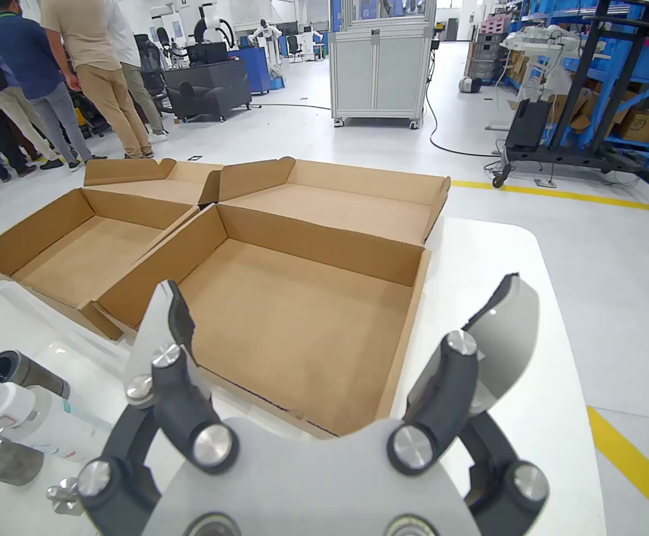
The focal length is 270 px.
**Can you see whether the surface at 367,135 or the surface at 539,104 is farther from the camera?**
surface at 367,135

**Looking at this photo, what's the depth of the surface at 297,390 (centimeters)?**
26.8

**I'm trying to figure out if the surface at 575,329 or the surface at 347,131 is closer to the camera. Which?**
surface at 575,329

